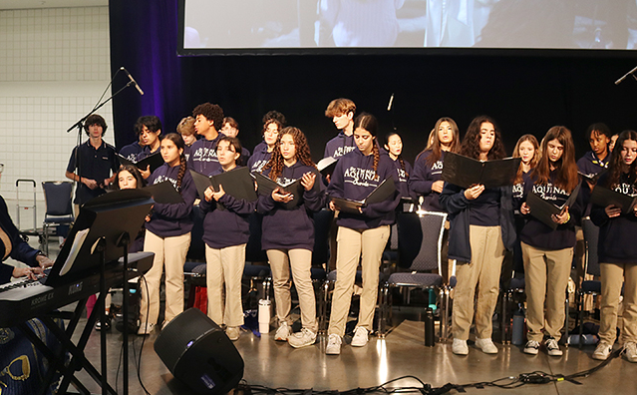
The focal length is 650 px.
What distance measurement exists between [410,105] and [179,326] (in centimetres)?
452

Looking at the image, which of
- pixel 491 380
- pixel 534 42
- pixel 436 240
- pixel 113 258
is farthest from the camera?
pixel 534 42

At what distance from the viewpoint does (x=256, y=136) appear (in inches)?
299

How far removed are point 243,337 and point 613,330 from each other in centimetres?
261

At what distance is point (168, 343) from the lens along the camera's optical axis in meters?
3.59

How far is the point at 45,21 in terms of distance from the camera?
1115 cm

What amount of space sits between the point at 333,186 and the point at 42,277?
240 centimetres

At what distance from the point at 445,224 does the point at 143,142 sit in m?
2.94

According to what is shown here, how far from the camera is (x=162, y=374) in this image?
3.98 metres

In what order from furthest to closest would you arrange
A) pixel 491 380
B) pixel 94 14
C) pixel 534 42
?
pixel 94 14
pixel 534 42
pixel 491 380

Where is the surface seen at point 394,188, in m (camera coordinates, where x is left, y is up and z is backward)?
(-0.52, 0.07, -4.50)

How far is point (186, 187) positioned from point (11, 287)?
2256 millimetres

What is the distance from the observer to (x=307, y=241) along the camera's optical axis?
15.4ft

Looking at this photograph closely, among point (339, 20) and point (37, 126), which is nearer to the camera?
point (339, 20)

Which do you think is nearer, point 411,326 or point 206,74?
point 411,326

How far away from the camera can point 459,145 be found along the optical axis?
570cm

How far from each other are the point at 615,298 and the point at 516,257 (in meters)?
0.92

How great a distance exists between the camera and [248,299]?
5768 mm

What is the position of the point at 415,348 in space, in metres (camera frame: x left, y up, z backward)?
(-0.69, -1.08, -4.66)

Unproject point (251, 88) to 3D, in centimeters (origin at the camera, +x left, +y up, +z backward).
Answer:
(79, 129, -756)

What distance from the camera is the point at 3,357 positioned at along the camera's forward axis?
3.02 meters

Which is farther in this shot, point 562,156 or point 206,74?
point 206,74

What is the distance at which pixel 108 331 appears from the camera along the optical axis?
16.4ft
